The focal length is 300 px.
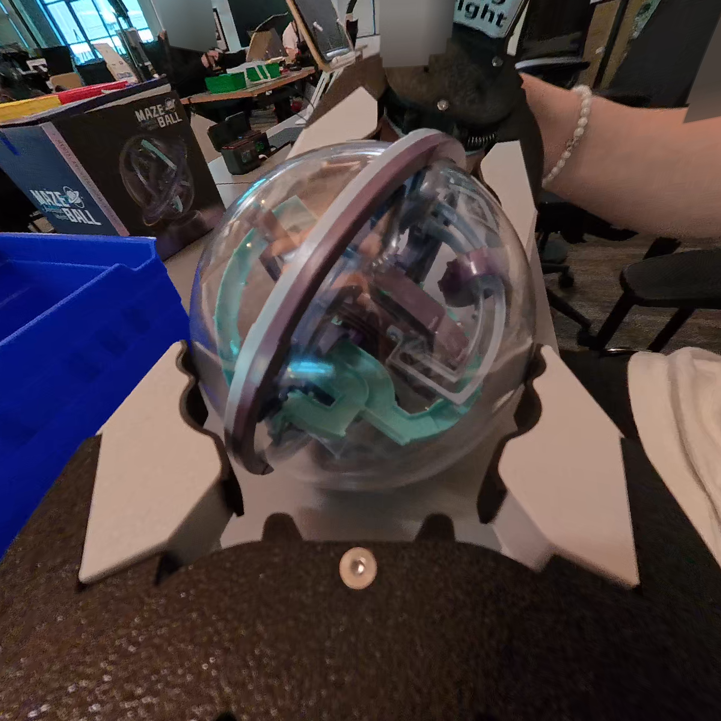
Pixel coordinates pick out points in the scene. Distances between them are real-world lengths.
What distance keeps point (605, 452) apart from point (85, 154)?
19.85 inches

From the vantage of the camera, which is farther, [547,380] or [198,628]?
[547,380]

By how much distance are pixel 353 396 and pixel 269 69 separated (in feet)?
13.560

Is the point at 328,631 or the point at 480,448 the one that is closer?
the point at 328,631

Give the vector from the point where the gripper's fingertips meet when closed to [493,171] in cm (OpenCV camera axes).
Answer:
(7.2, -8.8, 1.1)

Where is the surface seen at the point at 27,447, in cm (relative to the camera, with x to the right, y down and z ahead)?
(-19.1, 5.0, 17.4)

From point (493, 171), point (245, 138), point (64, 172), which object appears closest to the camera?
point (493, 171)

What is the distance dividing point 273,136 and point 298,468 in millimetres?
1153

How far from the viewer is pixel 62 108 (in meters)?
0.325

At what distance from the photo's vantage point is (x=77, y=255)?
260mm

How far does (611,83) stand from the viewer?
921 mm

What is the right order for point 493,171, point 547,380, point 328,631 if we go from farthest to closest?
point 493,171
point 547,380
point 328,631

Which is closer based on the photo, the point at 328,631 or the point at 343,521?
the point at 328,631

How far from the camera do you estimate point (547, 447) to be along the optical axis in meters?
0.076

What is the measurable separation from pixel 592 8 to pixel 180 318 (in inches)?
129.68

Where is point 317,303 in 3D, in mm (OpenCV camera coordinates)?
(-12, -17, 88)

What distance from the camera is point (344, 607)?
1.79 inches

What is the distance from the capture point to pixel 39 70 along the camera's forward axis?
60.82 inches

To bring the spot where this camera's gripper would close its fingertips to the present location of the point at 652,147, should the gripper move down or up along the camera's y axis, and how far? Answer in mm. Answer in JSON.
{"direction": "up", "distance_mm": 132}

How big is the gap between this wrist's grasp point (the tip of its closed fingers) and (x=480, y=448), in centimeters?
11.0

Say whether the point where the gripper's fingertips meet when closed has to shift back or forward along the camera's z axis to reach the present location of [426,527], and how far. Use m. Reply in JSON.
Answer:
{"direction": "back", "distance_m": 0.093}

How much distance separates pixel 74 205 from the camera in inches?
14.64

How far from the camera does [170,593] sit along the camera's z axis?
1.86 inches

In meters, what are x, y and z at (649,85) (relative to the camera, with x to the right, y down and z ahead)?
(0.715, -0.681, 0.748)

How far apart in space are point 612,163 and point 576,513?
26.5cm

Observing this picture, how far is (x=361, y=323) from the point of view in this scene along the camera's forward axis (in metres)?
0.093

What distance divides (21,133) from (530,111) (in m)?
0.483
